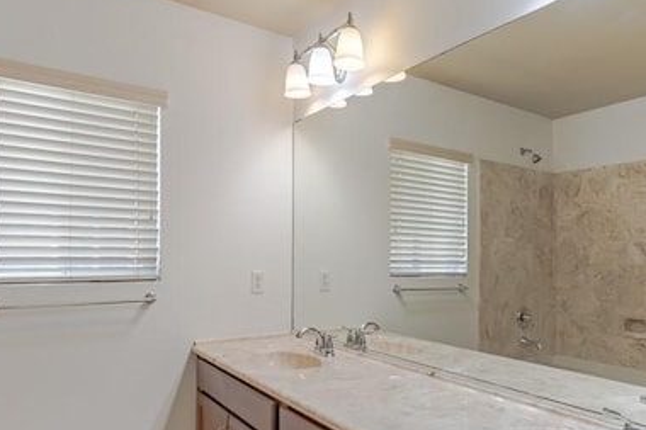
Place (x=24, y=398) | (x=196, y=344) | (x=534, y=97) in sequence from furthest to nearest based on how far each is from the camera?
(x=196, y=344), (x=24, y=398), (x=534, y=97)

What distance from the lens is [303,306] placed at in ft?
8.70

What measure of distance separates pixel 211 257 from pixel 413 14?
145 cm

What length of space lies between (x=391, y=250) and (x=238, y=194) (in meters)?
0.92

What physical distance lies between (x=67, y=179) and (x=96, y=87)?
1.39 feet

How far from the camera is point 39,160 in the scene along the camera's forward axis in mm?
2163

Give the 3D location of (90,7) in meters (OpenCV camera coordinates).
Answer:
(-1.00, -0.89, 2.33)

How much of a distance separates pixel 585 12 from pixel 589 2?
1.1 inches

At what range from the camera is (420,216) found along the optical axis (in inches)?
80.1

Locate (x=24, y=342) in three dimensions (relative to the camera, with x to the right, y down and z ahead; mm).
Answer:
(-1215, 533, 2062)

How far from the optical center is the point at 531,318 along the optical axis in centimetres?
149

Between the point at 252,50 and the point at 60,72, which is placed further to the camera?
the point at 252,50

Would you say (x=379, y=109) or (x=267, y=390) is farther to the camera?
(x=379, y=109)

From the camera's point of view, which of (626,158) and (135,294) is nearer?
(626,158)

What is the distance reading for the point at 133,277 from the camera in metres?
2.30

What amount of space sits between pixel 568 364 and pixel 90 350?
6.36ft

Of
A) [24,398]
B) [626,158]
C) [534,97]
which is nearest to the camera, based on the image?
[626,158]

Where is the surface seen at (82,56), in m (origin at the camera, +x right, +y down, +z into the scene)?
(-1.03, -0.67, 2.29)

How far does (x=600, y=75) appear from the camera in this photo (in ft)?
4.54

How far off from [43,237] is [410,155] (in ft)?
5.16

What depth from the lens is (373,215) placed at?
2.26 metres

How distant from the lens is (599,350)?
4.29 ft

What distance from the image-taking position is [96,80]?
2.30 m
